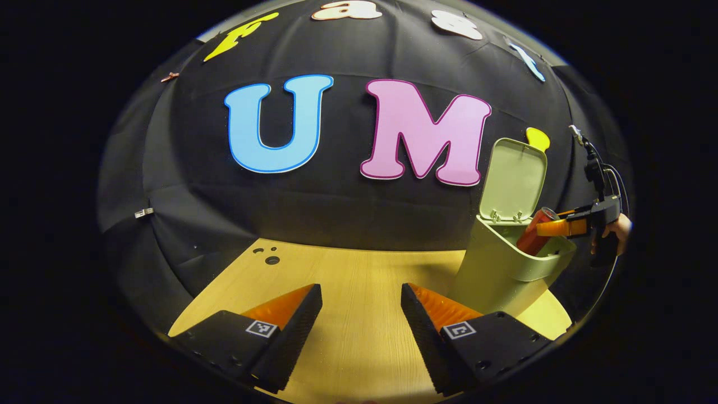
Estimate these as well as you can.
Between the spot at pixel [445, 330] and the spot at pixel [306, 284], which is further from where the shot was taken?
the spot at pixel [306, 284]
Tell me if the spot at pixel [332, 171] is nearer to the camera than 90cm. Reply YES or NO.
YES
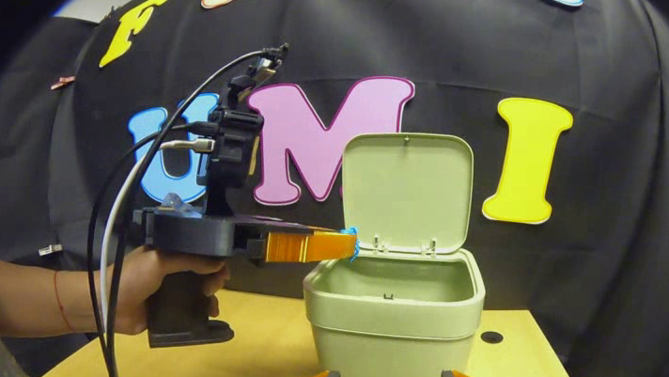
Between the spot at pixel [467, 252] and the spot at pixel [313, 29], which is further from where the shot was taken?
the spot at pixel [313, 29]
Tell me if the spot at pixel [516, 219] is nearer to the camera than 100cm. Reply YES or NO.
YES
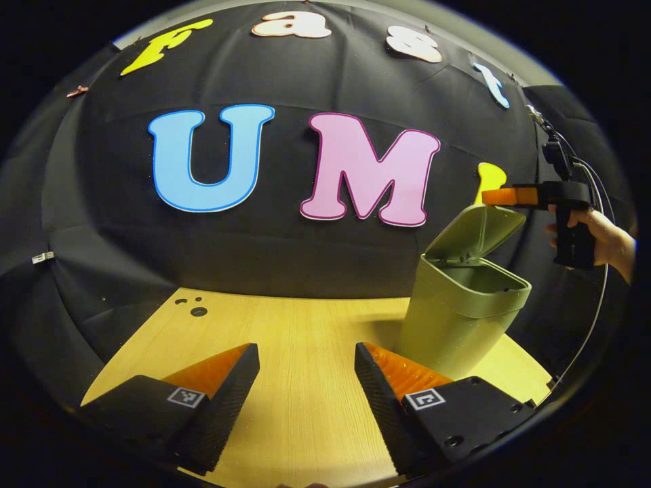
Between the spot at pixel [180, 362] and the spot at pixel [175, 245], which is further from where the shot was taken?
the spot at pixel [175, 245]
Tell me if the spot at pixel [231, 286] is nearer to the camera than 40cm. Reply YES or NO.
NO
